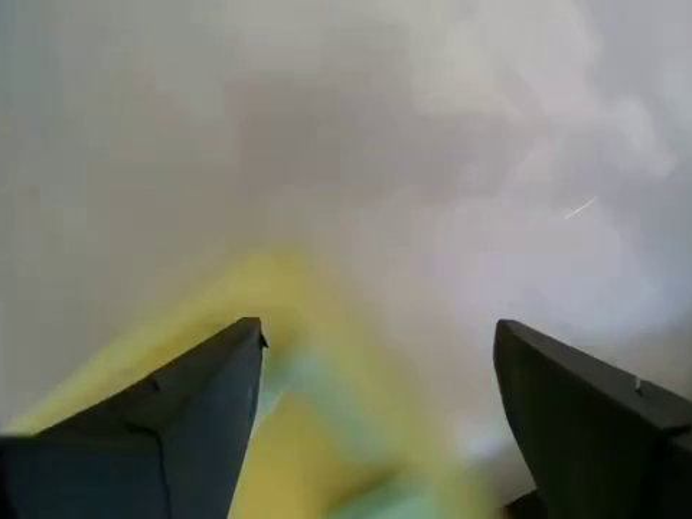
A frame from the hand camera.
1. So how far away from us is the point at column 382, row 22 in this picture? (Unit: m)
0.156
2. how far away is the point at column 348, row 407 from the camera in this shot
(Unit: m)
0.218
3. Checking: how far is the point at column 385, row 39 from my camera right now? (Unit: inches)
6.2
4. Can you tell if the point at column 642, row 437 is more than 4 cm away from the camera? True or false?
True.
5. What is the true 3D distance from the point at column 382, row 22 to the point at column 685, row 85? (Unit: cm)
10.6
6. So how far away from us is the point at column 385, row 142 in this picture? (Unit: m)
0.171
